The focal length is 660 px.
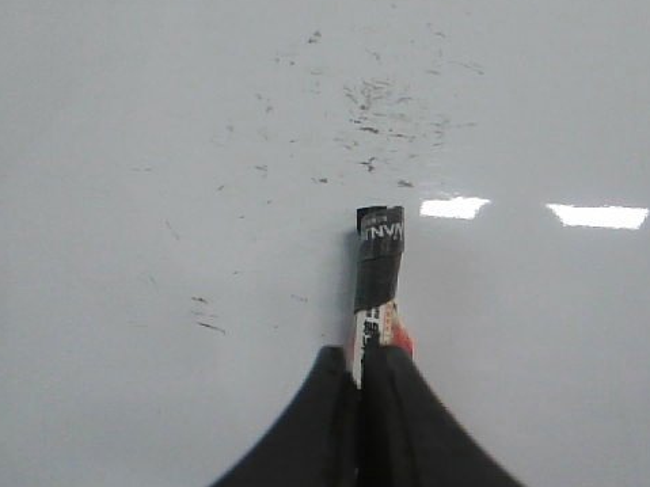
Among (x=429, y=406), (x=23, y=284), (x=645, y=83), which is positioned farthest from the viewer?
(x=23, y=284)

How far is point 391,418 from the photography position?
97mm

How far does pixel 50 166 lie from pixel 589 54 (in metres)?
0.264

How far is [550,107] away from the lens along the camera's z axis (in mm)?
312

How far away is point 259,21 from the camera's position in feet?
1.053

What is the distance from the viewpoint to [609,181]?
0.310 meters

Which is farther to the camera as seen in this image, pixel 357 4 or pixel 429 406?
pixel 357 4

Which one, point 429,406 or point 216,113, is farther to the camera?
point 216,113

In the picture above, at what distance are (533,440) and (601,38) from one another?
0.193 metres

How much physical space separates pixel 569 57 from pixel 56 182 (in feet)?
0.831

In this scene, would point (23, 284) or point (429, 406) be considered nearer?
point (429, 406)

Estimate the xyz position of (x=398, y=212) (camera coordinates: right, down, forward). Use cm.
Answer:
(3.2, -1.3, 28.5)

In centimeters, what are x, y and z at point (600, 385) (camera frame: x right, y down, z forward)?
(13.0, 6.7, 30.9)

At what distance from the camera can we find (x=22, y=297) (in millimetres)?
335

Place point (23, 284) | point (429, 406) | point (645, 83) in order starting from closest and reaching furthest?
1. point (429, 406)
2. point (645, 83)
3. point (23, 284)

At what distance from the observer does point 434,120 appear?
315 millimetres

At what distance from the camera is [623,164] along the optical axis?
0.309m

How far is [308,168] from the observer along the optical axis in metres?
0.320

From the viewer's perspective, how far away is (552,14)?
0.311 meters

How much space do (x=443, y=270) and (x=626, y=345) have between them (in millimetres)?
93

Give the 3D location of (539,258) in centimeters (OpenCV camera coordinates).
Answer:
(10.2, 0.7, 31.2)

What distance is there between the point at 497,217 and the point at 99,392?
21.0cm

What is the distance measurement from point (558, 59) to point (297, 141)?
13.0 centimetres
